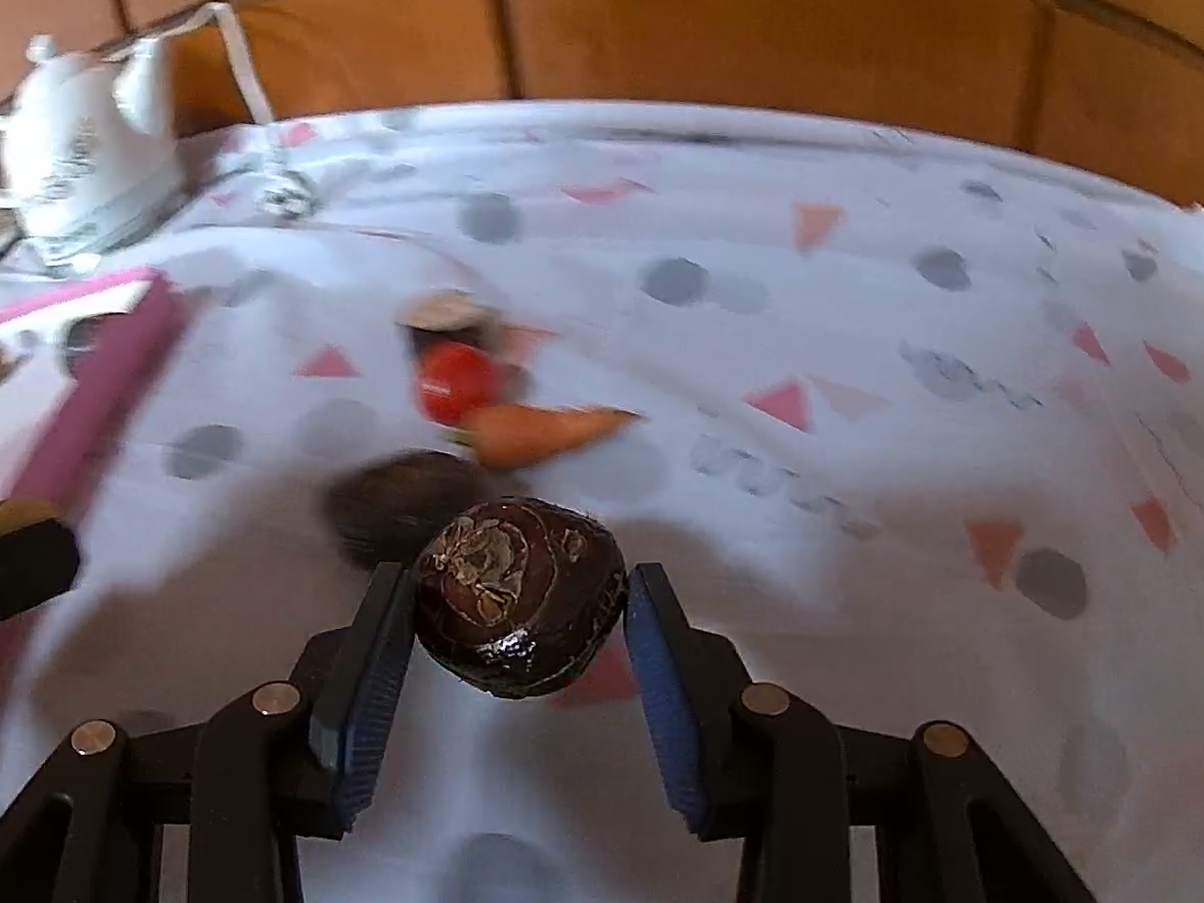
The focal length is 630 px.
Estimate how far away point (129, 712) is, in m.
0.142
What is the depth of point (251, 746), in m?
0.066
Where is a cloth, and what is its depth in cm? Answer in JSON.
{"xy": [988, 441], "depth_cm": 18.7}
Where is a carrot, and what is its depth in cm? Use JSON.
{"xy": [506, 437], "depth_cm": 19.7}
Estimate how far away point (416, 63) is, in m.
0.420
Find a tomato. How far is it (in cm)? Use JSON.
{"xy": [455, 372], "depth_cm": 21.3}
